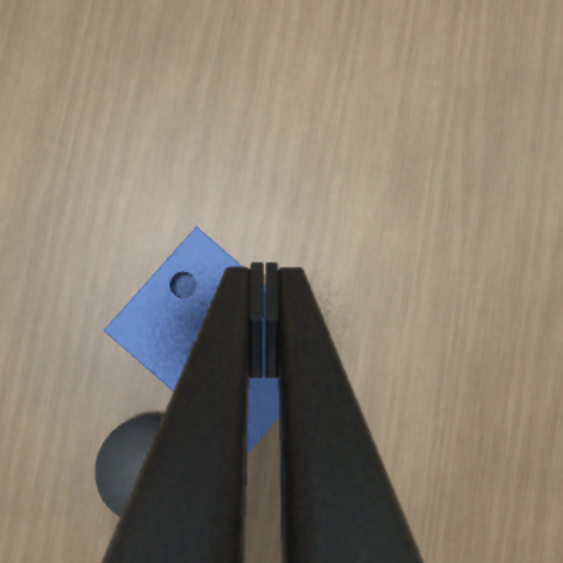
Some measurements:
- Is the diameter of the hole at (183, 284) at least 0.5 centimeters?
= yes
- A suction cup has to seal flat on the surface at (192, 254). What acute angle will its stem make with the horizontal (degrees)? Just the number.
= 90
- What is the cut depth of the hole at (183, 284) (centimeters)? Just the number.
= 1.7
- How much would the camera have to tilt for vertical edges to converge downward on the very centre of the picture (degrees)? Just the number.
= 5
